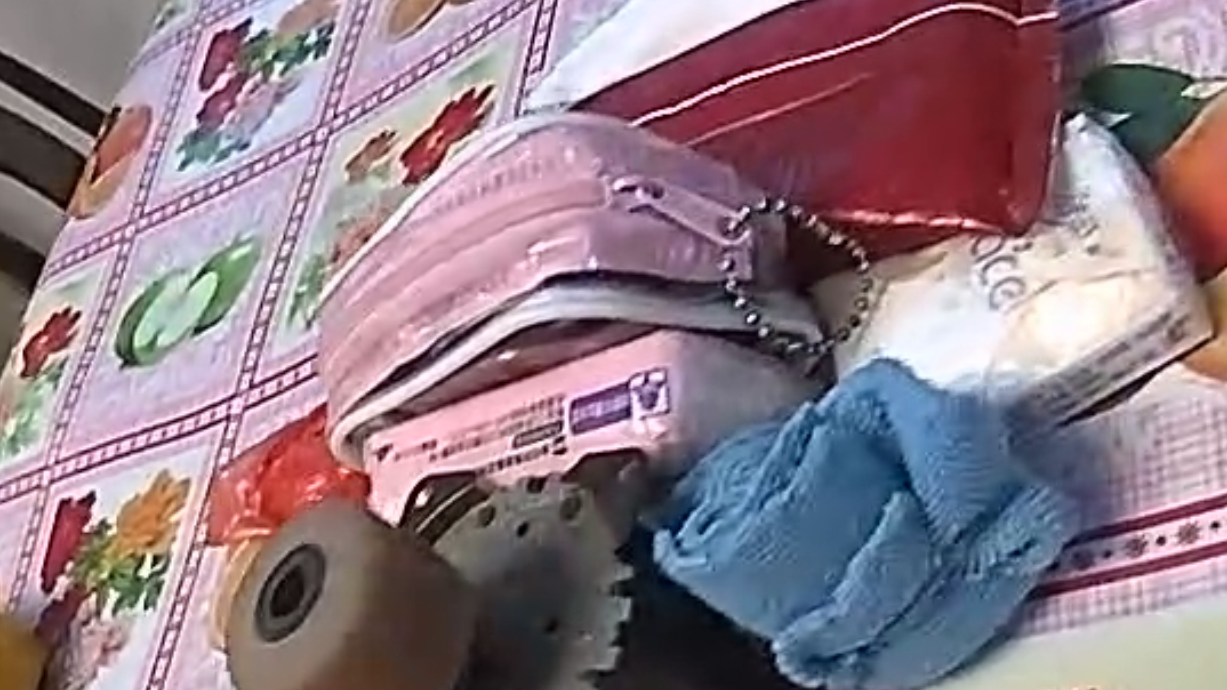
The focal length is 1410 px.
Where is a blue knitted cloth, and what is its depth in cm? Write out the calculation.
Position in the image: (862, 533)
Endpoints: (768, 651), (974, 391)
Size in the image = sqrt((974 - 768)^2 + (651 - 391)^2) = 332 px
Actual size ≈ 4.8 cm
Distance from the camera = focal length * actual size / size in the image = 1410 * 4.8 / 332 = 20.4 cm
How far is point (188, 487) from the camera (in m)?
0.47
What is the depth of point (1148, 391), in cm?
21.5
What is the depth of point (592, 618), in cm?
21.1
